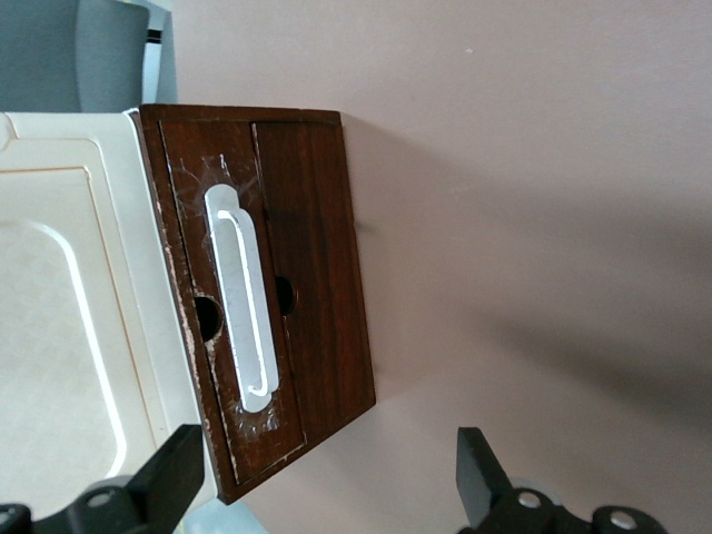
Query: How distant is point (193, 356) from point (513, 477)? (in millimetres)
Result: 322
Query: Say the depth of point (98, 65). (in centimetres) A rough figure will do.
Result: 133
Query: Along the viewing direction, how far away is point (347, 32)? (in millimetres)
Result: 430
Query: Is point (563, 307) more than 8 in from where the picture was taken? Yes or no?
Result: yes
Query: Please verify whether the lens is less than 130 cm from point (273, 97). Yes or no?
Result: yes
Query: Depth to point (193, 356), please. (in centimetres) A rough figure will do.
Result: 36
